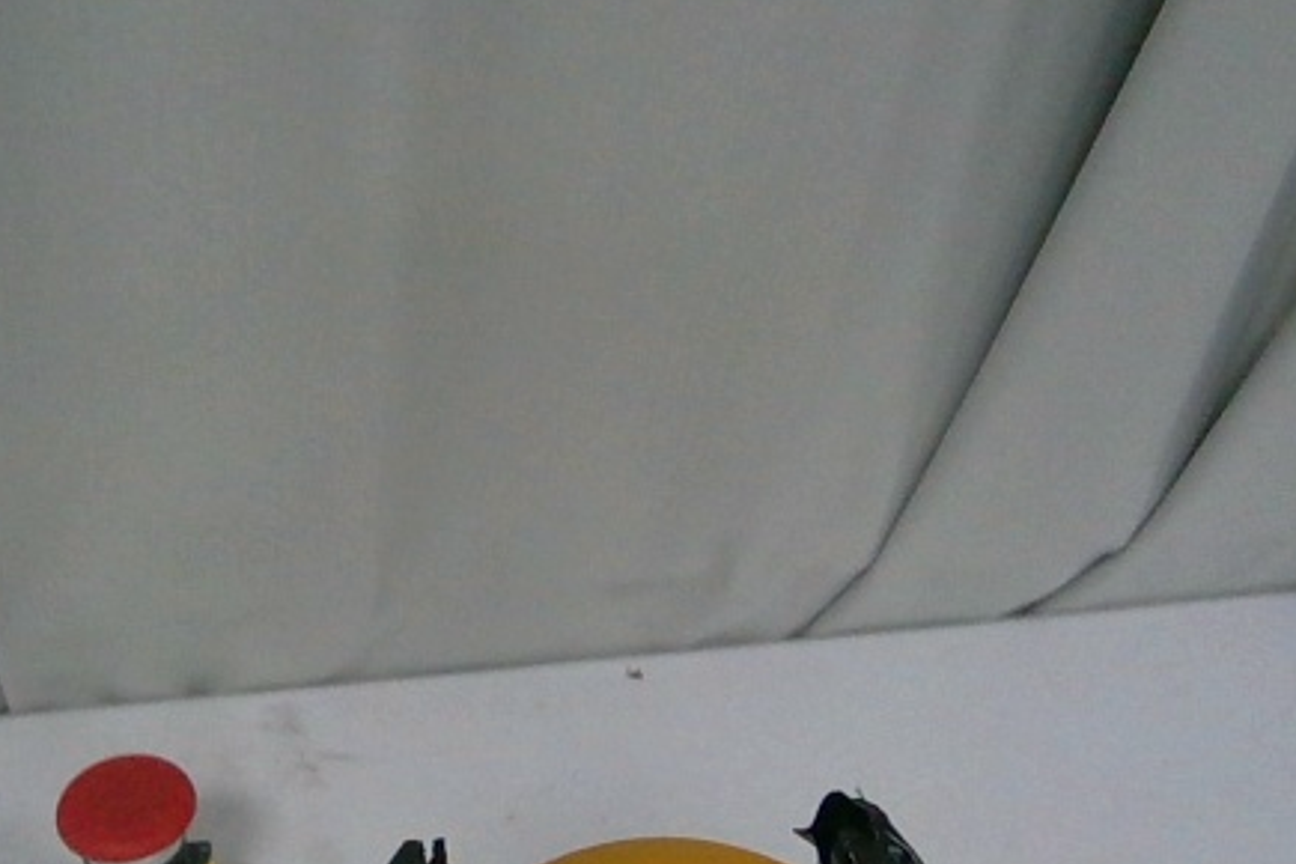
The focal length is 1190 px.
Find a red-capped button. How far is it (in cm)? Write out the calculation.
Location: (123, 814)
Edge pixels: (58, 810), (195, 810)
Size in pixels = 195 - 58 = 137 px
Physical size ≈ 3.7 cm
Distance from the camera = focal length * physical size / size in pixels = 1190 * 3.7 / 137 = 32.1 cm
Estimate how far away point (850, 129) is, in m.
0.332
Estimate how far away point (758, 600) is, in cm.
48.1
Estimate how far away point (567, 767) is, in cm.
45.2
